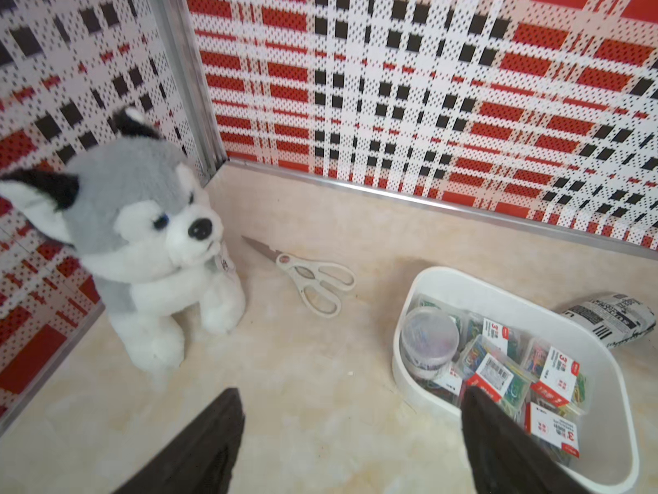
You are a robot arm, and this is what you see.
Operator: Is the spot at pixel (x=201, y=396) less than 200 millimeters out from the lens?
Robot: Nope
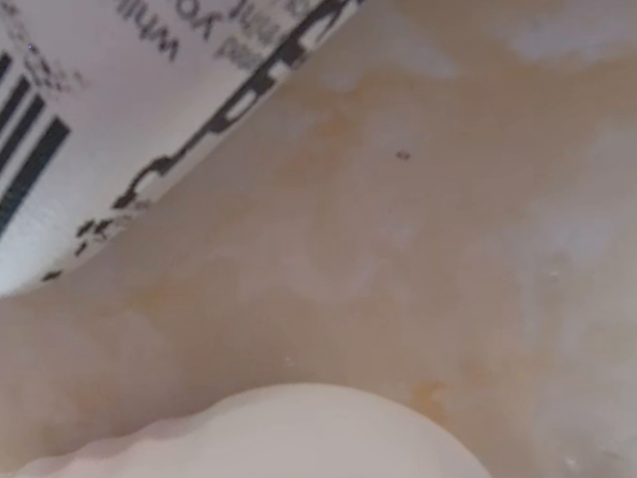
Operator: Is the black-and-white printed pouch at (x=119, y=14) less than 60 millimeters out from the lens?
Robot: Nope
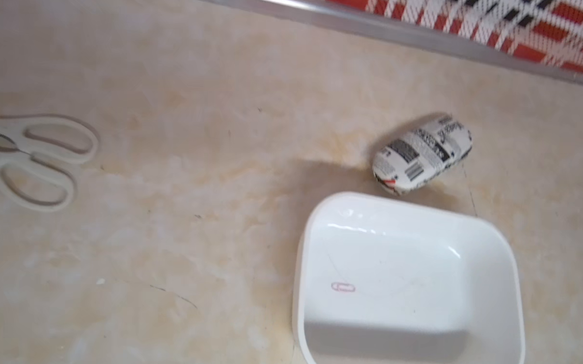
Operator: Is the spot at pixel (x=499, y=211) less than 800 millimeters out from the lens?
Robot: Yep
